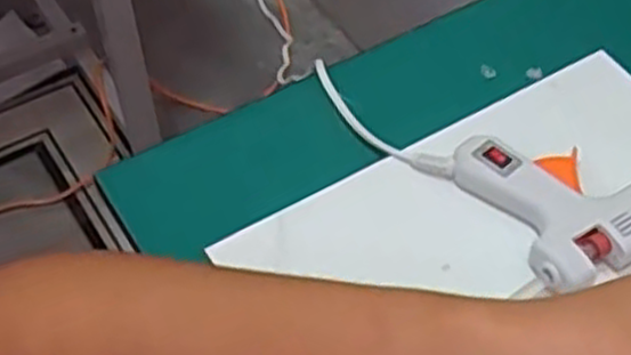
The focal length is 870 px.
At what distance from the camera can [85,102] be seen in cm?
159.3

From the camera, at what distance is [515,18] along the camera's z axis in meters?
0.602

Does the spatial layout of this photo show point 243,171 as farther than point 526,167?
Yes

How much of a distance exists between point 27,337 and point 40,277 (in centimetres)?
3.4

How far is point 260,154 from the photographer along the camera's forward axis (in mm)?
557

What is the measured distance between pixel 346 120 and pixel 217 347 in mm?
233

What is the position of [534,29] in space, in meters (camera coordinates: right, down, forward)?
(0.153, -0.103, 0.601)

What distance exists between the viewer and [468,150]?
19.65 inches

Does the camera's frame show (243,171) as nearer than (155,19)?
Yes

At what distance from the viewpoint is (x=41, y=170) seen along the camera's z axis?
1583 mm

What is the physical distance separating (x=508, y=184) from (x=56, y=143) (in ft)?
4.076

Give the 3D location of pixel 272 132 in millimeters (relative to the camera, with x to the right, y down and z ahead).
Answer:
(-27, -28, 558)

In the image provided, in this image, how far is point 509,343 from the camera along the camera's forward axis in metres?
0.304

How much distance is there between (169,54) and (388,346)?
1599mm

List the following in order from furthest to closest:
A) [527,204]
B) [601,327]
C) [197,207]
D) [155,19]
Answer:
1. [155,19]
2. [197,207]
3. [527,204]
4. [601,327]

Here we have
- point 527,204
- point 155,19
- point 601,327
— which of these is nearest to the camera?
point 601,327

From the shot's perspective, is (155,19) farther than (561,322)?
Yes

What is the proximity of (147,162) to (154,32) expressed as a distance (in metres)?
1.352

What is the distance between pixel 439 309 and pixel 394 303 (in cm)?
1.8

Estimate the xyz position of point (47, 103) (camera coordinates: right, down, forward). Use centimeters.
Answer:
(-48.5, -13.3, 160.7)

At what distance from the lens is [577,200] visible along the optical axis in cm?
47.6

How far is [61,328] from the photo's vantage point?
0.354 m

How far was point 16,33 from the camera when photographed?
1.766 meters
